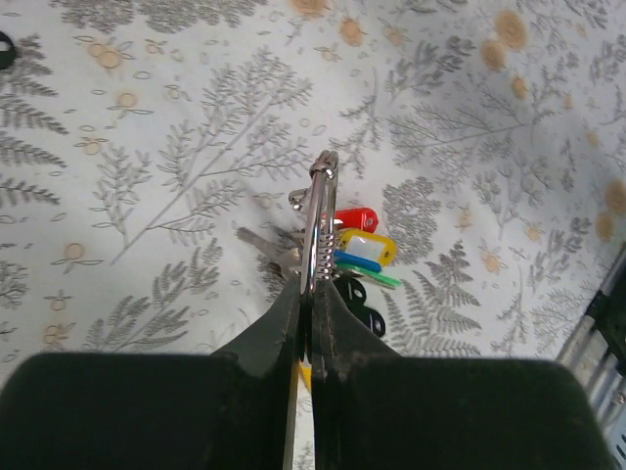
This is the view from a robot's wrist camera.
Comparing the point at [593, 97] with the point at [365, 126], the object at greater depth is the point at [593, 97].
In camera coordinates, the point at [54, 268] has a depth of 19.0 cm.
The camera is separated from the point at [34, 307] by 18.5 cm.
